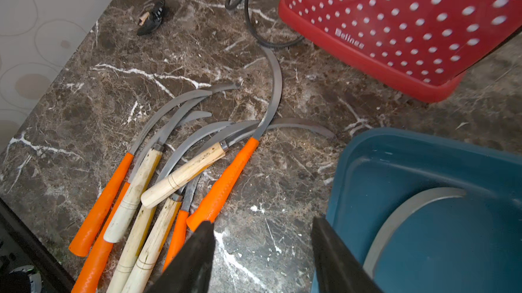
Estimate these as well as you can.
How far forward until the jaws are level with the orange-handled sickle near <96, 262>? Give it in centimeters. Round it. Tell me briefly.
The orange-handled sickle near <96, 262>: 10 cm.

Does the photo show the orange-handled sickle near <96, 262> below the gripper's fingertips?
Yes.

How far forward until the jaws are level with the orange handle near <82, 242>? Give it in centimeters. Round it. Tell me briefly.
The orange handle near <82, 242>: 12 cm.

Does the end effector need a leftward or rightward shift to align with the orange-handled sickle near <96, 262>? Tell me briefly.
Left.

